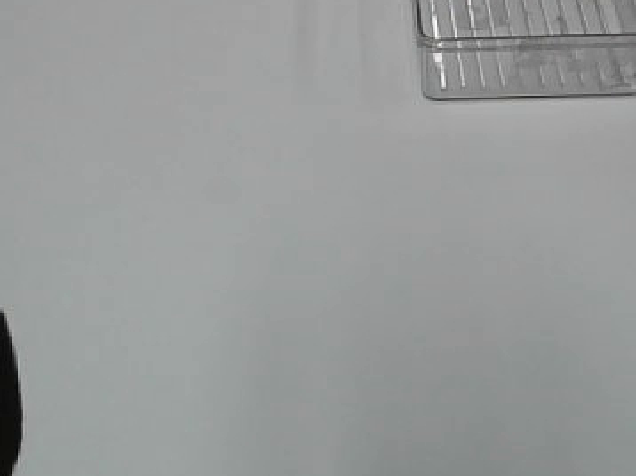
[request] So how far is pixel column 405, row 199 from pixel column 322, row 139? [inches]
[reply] Roughly 2.2 in in a straight line.
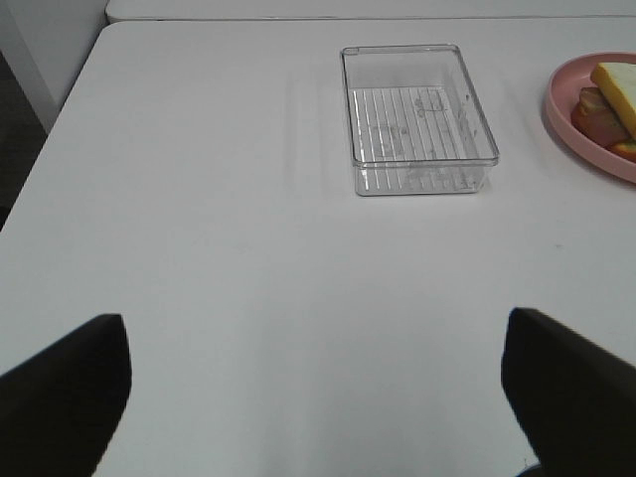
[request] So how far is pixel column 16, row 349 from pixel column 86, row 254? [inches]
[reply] Roughly 3.6 in in a straight line.
